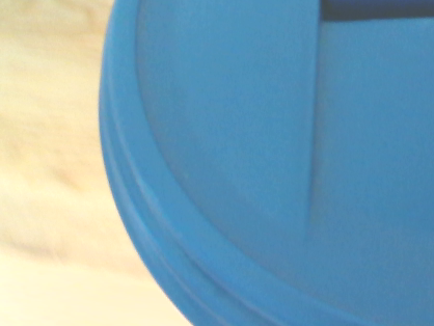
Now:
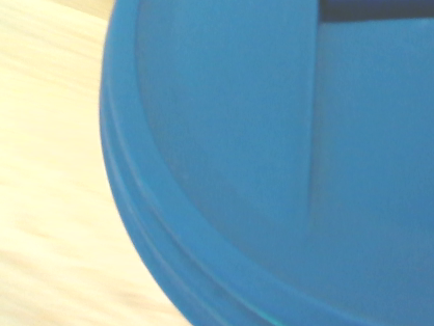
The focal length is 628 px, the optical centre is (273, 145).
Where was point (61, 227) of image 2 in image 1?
out of view
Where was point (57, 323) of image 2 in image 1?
out of view
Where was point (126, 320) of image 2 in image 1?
out of view
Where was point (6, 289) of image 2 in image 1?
out of view
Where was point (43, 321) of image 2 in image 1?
out of view
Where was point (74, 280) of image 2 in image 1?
out of view
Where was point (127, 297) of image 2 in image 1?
out of view
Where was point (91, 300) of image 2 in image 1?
out of view
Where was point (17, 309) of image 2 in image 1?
out of view
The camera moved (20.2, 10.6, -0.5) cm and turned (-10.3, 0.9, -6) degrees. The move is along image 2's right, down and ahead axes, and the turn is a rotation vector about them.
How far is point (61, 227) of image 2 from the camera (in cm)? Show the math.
Match in image 1: out of view, so can't triangulate
Depth: about 38.9 cm
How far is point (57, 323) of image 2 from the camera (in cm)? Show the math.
Match in image 1: out of view, so can't triangulate
Depth: about 38.0 cm
